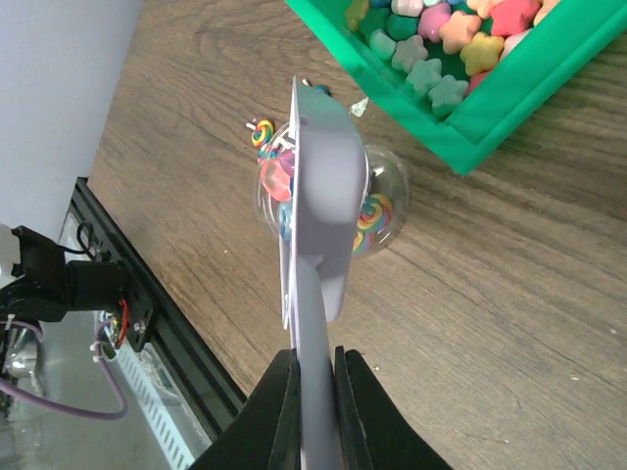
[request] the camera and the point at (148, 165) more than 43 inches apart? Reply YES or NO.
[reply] NO
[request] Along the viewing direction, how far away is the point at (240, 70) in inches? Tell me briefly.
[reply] 15 inches, roughly.
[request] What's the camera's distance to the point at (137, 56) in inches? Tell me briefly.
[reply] That's 23 inches.
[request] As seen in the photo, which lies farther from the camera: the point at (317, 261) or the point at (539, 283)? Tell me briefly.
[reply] Farther: the point at (539, 283)
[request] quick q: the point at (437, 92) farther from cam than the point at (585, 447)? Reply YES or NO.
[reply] YES
